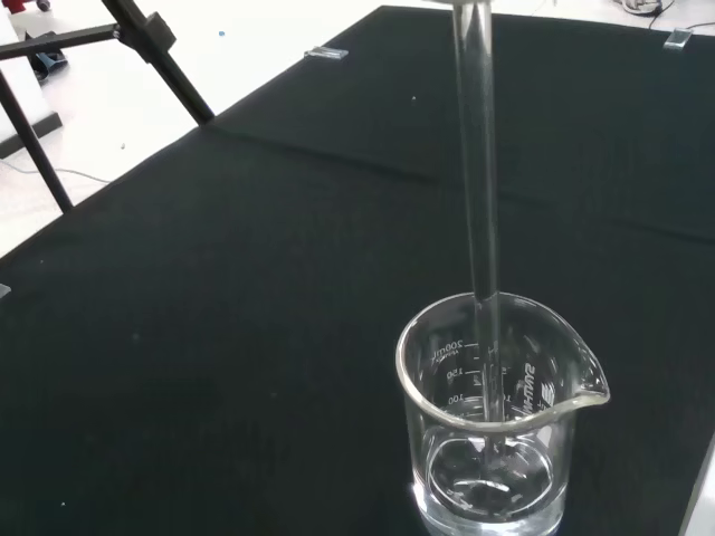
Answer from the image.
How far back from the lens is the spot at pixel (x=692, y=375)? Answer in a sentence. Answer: Its depth is about 35.5 cm.
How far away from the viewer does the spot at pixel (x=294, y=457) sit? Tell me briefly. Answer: Approximately 34.2 cm.
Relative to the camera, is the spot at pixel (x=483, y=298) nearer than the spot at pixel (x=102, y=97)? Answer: yes
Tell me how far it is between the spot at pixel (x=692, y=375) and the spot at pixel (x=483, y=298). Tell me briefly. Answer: About 15.5 cm.
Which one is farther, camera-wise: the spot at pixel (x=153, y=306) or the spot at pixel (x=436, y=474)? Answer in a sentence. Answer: The spot at pixel (x=153, y=306) is farther.
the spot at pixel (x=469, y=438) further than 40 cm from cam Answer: no
